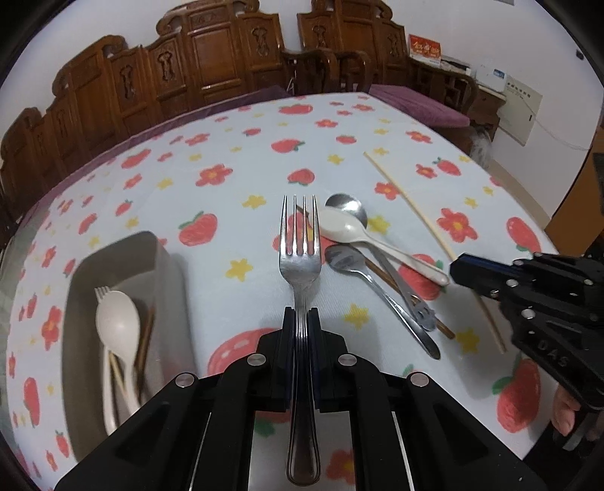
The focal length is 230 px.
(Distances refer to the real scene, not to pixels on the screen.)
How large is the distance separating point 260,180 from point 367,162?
0.506 ft

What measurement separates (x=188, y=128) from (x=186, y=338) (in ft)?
1.61

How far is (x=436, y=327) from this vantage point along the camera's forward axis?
0.17 m

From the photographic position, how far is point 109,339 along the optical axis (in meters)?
0.15

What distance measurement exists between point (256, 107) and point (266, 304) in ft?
1.68

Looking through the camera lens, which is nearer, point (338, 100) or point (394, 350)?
point (394, 350)

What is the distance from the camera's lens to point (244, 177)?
29.5 cm

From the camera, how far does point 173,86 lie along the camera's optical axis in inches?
30.45

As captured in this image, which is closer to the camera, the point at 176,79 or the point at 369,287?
the point at 369,287

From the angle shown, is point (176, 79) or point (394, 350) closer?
point (394, 350)

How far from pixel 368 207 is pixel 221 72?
3.669 feet

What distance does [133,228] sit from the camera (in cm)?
25.4

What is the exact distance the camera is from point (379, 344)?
0.16m

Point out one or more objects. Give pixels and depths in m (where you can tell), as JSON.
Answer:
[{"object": "large steel spoon", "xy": [345, 206], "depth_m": 0.226}, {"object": "white spoon", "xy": [351, 229], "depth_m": 0.209}, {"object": "smaller steel spoon", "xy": [341, 259], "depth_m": 0.208}, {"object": "grey tray", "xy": [170, 265], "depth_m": 0.176}, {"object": "dark chopstick", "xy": [380, 273], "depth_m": 0.199}, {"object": "bench", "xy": [211, 53]}]

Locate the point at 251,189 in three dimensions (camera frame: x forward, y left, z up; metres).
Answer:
(0.278, 0.062, 0.085)

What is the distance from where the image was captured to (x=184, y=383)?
63 mm

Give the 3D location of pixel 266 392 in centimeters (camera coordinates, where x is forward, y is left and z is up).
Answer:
(6.7, 1.2, -4.5)

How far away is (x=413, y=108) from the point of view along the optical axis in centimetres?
70.6
